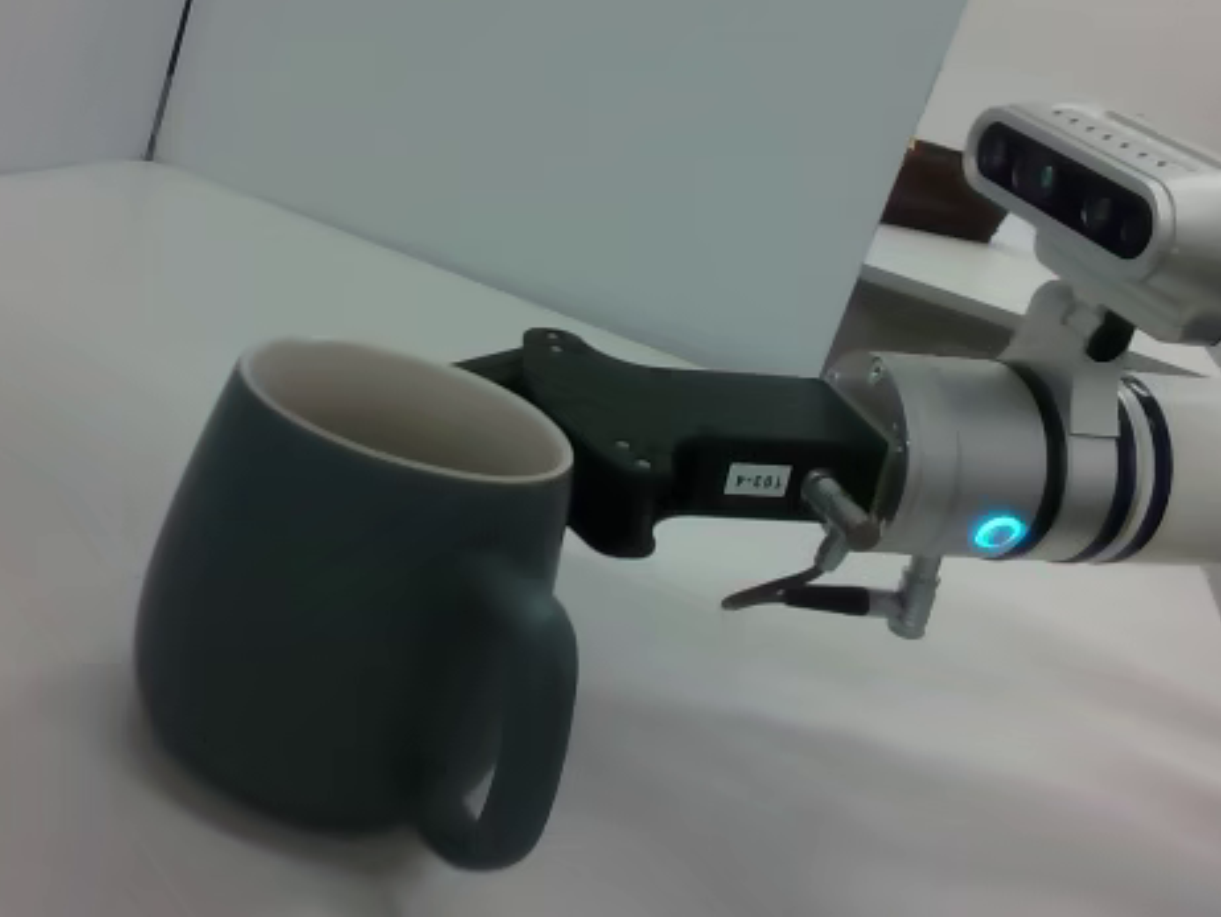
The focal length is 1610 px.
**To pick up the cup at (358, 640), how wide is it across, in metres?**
0.097 metres

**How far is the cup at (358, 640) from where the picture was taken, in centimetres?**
33.3 centimetres

